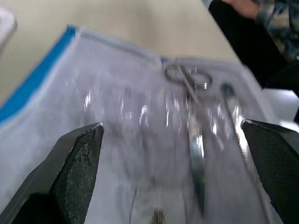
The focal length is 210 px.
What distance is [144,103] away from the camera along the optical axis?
155 mm

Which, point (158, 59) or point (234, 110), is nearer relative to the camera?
point (234, 110)

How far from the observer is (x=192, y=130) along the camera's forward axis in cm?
14.3

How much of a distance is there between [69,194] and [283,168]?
0.233 feet

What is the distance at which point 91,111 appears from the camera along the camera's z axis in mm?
141

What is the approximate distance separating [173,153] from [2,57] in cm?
16.8

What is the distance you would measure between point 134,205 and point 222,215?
0.149 feet

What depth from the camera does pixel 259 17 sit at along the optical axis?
657 millimetres

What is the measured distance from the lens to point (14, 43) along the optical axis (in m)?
0.20

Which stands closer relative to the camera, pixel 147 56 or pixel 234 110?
pixel 234 110

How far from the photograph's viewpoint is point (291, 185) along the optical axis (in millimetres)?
66

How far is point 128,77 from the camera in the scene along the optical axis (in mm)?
176

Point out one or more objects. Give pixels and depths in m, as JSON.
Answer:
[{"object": "scissors", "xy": [191, 120], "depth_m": 0.150}]

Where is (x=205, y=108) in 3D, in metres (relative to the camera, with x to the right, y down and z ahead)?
(0.044, -0.002, 0.160)

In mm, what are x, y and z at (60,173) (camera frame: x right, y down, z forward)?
(-25, 17, 59)

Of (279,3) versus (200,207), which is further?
(279,3)

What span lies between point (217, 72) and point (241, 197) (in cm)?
12.3

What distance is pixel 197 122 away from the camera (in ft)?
0.49
